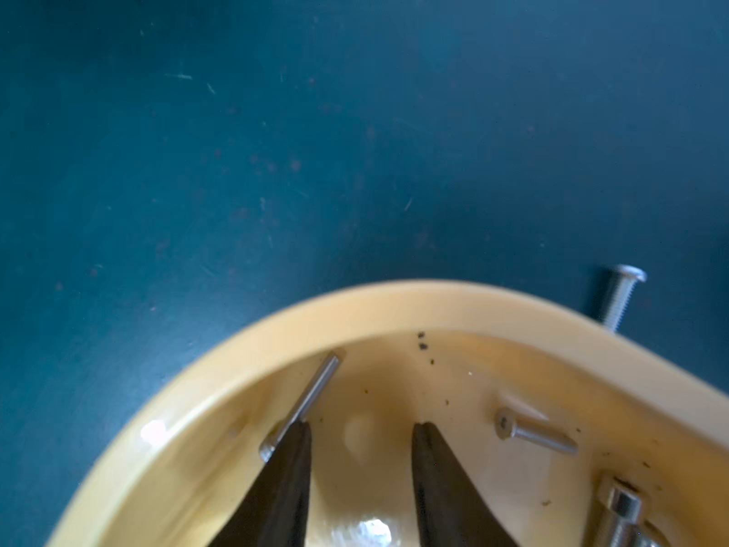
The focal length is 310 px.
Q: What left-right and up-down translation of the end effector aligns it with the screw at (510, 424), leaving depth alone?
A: right 4.9 centimeters and up 0.3 centimeters
